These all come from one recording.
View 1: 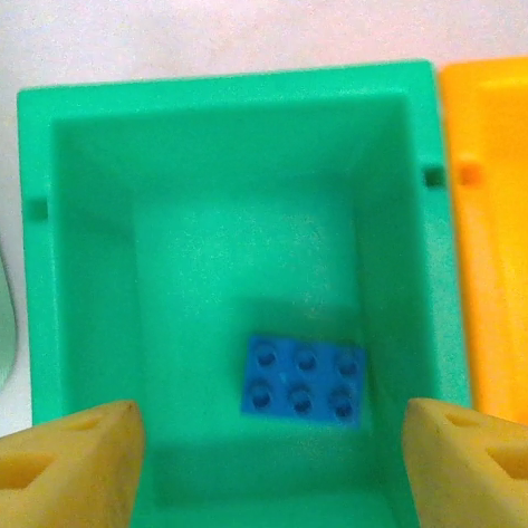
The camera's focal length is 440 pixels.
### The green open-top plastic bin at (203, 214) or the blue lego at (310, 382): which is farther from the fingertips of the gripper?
the green open-top plastic bin

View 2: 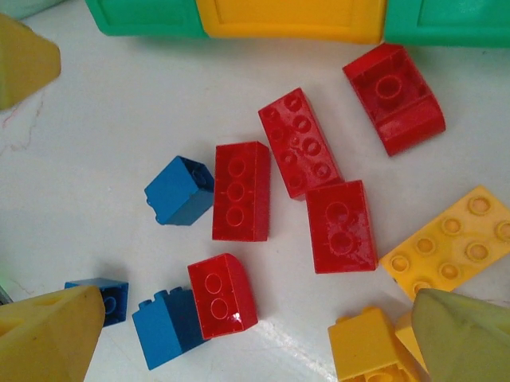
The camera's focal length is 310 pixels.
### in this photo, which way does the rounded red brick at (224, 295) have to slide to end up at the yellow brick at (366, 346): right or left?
right

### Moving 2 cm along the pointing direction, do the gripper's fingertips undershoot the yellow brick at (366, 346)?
yep

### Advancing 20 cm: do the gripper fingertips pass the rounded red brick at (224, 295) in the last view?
yep

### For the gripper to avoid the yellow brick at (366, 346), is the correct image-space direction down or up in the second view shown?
up

